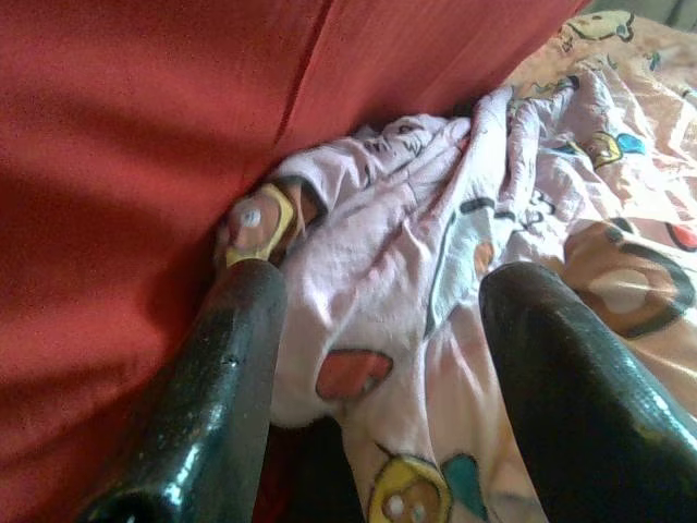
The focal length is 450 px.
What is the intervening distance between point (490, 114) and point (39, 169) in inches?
18.31

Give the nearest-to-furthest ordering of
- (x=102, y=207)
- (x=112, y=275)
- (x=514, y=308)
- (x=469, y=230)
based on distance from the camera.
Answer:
1. (x=514, y=308)
2. (x=102, y=207)
3. (x=112, y=275)
4. (x=469, y=230)

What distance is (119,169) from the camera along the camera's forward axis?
0.146 metres

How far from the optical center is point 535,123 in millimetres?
582

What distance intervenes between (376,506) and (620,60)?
0.981 metres

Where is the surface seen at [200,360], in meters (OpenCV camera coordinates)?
(-0.022, 0.015, 0.065)

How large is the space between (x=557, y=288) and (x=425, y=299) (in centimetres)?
23.5

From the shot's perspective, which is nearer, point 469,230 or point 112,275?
point 112,275

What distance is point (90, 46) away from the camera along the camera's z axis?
10.9 cm

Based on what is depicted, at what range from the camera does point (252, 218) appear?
0.266 m

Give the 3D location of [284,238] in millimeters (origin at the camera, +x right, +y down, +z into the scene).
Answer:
(-41, -16, 287)

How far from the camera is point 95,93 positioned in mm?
120

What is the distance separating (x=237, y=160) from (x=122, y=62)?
0.314 ft

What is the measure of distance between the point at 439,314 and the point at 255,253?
5.70 inches

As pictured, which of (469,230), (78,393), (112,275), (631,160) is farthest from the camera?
(631,160)

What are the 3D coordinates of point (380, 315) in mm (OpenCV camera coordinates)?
(23, 37, 302)

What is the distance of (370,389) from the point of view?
324 millimetres

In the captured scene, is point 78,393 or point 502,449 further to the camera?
point 502,449

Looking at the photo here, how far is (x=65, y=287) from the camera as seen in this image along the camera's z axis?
0.175m

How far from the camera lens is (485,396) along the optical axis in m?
0.310

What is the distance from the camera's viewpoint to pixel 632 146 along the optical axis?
581 millimetres

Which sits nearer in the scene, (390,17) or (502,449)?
(390,17)

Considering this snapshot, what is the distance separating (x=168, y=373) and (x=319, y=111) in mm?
228
